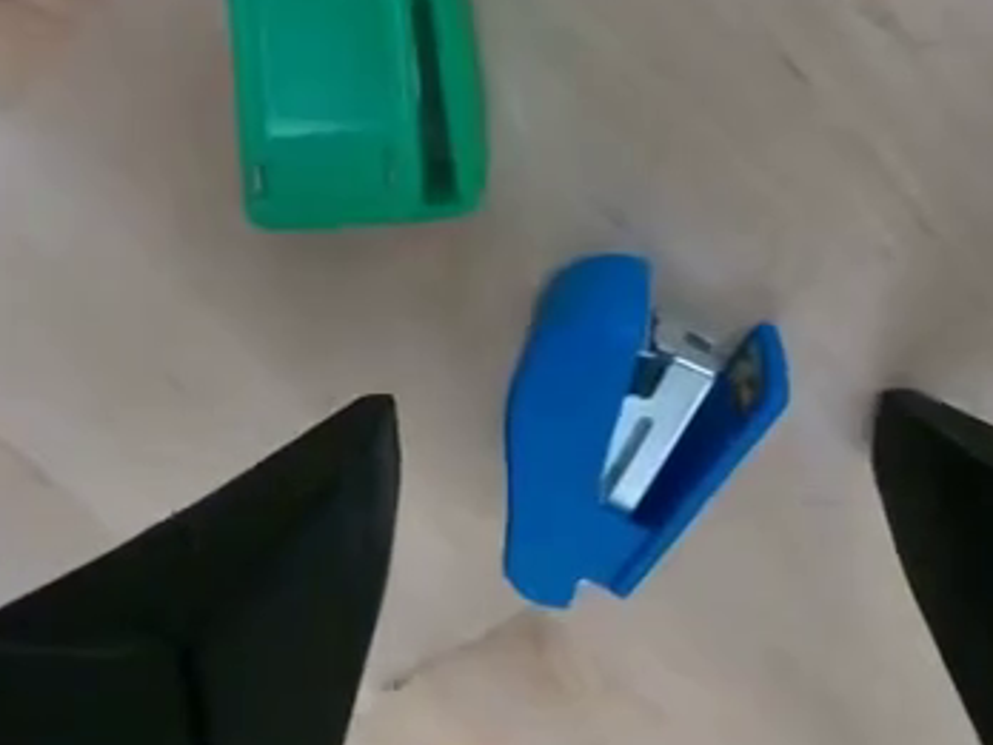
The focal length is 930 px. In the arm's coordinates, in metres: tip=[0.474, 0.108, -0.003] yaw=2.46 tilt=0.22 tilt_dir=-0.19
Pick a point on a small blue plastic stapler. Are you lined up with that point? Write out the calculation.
Small blue plastic stapler: at (634, 432)
Where the gripper would land: (662, 446)
Error right in the image ~ -0.002 m
Error up in the image ~ 0.007 m
Image right, in the arm's axes = (cos(yaw), sin(yaw)) = (cos(2.46), sin(2.46)) = (-0.777, 0.630)
Image up, in the arm's axes = (-sin(yaw), cos(yaw)) = (-0.630, -0.777)
Move = error right * image right + error up * image up = -0.002 * (-0.777, 0.630) + 0.007 * (-0.630, -0.777) = (-0.003, -0.007) m
New position = tip + move = (0.474, 0.108) + (-0.003, -0.007) = (0.471, 0.101) m
Length of the move = sqrt((-0.003)**2 + (-0.007)**2) = 0.008 m
Lined up (within 0.02 m)? 0.008 < 0.02, so yes
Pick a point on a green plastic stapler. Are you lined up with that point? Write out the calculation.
Green plastic stapler: at (352, 12)
Where the gripper would land: (662, 446)
Error right in the image ~ -0.025 m
Error up in the image ~ 0.052 m
Image right, in the arm's axes = (cos(yaw), sin(yaw)) = (cos(2.46), sin(2.46)) = (-0.777, 0.630)
Image up, in the arm's axes = (-sin(yaw), cos(yaw)) = (-0.630, -0.777)
Move = error right * image right + error up * image up = -0.025 * (-0.777, 0.630) + 0.052 * (-0.630, -0.777) = (-0.013, -0.056) m
New position = tip + move = (0.474, 0.108) + (-0.013, -0.056) = (0.461, 0.052) m
Length of the move = sqrt((-0.013)**2 + (-0.056)**2) = 0.057 m
Lined up (within 0.02 m)? 0.057 >= 0.02, so no
